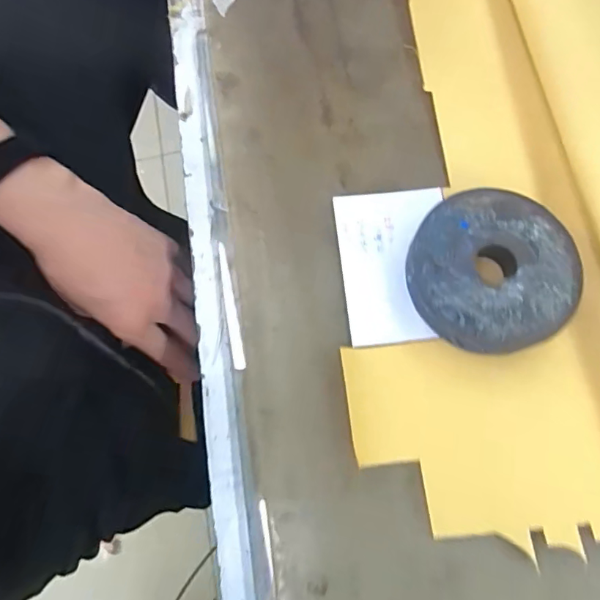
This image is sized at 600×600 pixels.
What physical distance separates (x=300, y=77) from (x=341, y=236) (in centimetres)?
13.9

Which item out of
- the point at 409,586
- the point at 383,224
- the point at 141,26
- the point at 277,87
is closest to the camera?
the point at 409,586

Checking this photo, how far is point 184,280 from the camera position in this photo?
0.397 meters

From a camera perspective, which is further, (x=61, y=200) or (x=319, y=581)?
(x=61, y=200)

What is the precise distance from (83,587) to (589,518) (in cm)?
137.1

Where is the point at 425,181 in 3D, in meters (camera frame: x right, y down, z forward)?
(0.089, -0.085, 0.329)

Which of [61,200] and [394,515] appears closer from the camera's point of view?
[394,515]

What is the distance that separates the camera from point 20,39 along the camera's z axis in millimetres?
541

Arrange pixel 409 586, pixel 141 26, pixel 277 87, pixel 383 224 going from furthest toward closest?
1. pixel 141 26
2. pixel 277 87
3. pixel 383 224
4. pixel 409 586

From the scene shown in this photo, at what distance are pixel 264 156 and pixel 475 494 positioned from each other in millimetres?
253

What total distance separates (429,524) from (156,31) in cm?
56.2

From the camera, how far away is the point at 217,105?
360 mm

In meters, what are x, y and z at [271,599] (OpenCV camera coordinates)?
(-0.014, 0.160, 0.294)

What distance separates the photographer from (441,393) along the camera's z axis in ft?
0.995

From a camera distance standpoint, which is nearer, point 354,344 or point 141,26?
point 354,344

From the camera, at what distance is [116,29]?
1.769ft

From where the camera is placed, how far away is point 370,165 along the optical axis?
33.5 centimetres

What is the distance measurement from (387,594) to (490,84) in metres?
0.355

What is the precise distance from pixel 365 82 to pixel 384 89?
1.7 cm

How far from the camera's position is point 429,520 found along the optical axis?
0.287m

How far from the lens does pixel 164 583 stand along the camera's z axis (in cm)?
132.3

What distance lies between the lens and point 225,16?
37.7 centimetres

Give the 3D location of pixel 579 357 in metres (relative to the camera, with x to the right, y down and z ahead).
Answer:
(0.170, 0.032, 0.294)
